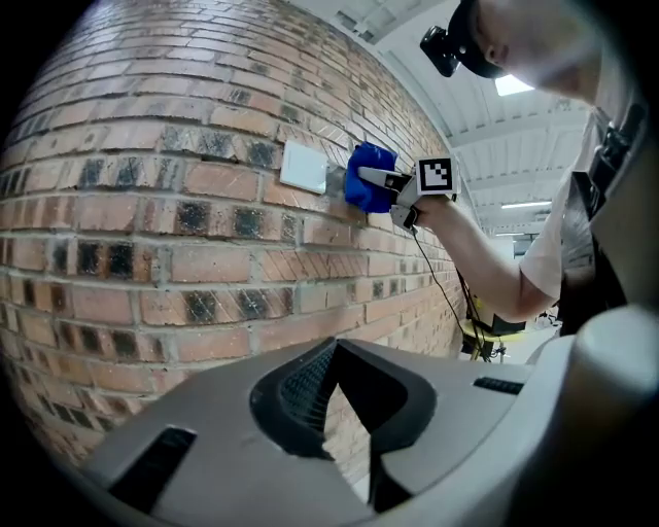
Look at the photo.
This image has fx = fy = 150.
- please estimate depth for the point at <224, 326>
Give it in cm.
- around 19.1cm
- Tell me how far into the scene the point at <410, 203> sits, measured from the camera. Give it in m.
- around 0.254m
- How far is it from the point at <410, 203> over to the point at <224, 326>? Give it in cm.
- around 36.5cm
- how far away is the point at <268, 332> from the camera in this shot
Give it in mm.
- around 231mm
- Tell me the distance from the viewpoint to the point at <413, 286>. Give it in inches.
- around 21.0in
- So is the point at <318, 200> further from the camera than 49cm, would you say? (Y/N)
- N
